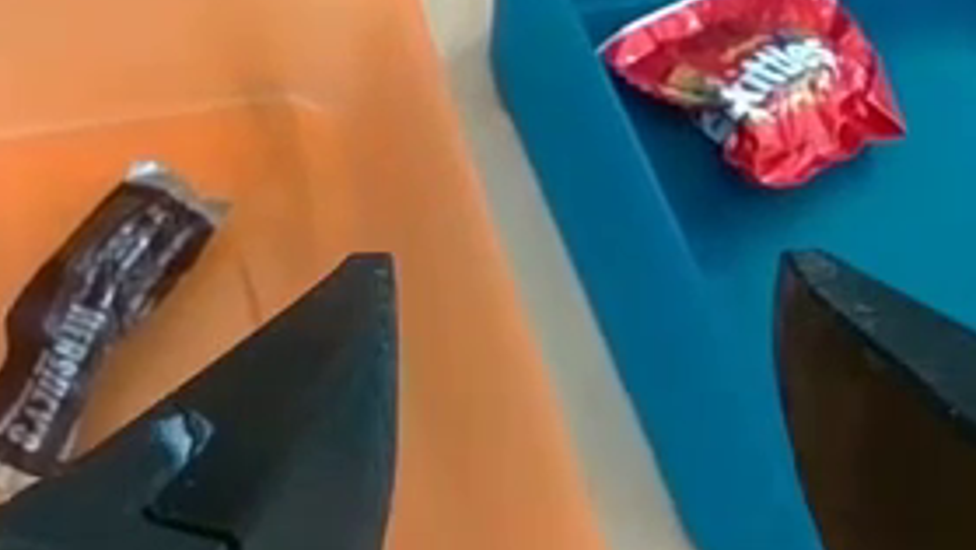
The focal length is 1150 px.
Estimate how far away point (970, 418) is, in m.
0.07
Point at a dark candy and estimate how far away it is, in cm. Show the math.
Position in the image: (78, 338)
Edges: (8, 308), (99, 368)
Size in the image = √((99 − 8)² + (368 − 308)²) = 109 px
Physical size ≈ 2.4 cm
Depth = focal length × physical size / size in the image = 1150 × 2.4 / 109 = 25.3 cm
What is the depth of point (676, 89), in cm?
31.6
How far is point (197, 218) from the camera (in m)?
0.27
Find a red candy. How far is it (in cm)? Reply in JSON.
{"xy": [757, 71], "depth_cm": 32.0}
